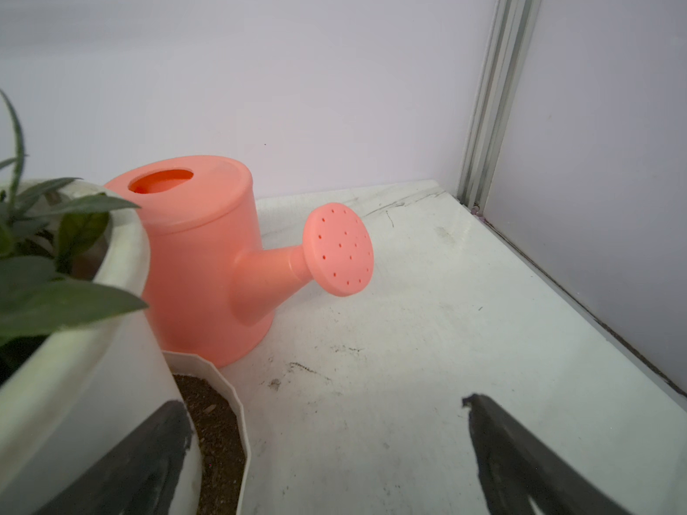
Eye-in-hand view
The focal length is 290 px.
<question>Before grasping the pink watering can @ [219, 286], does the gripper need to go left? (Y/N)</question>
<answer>Y</answer>
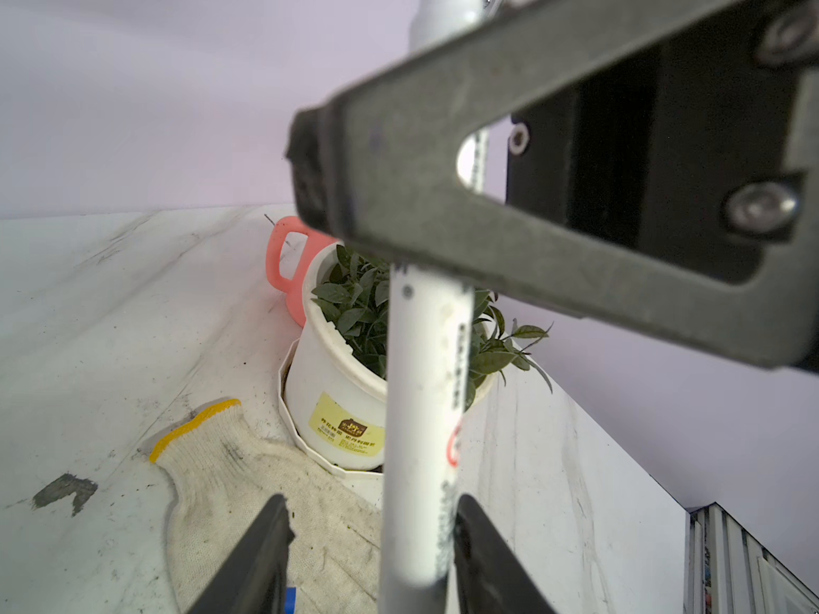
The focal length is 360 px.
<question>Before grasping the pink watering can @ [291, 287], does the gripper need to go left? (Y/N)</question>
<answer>Y</answer>
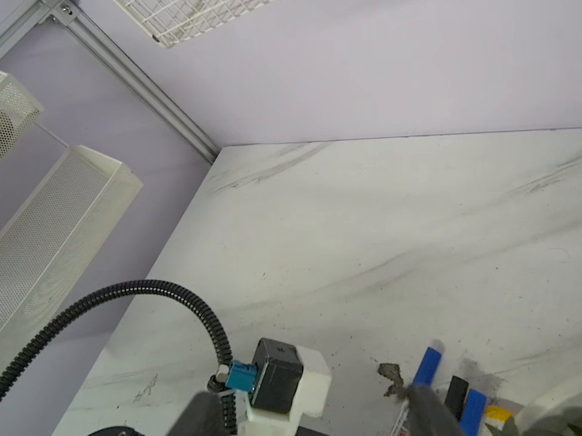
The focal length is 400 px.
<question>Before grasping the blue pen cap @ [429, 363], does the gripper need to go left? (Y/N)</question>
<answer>N</answer>
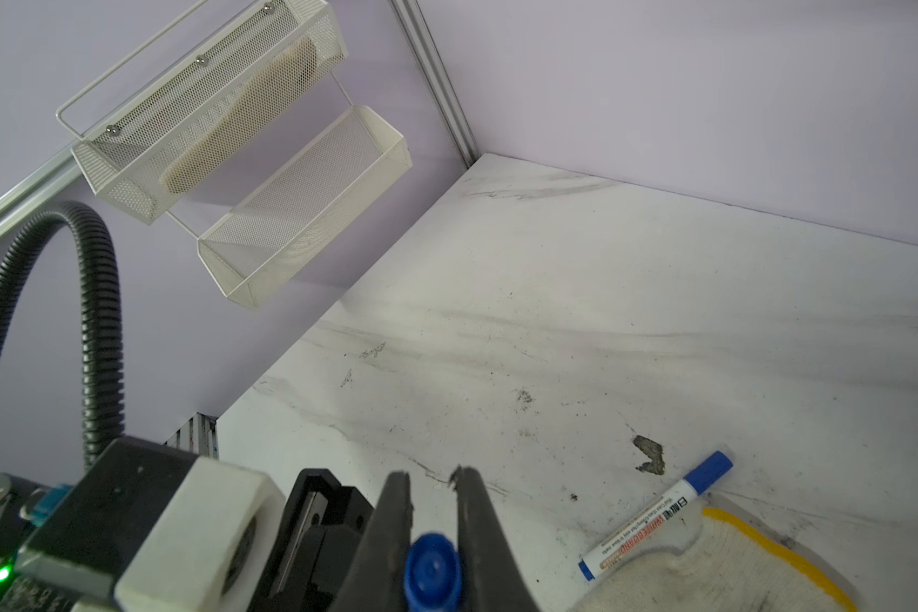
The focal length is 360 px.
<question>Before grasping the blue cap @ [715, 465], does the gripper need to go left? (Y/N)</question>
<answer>N</answer>
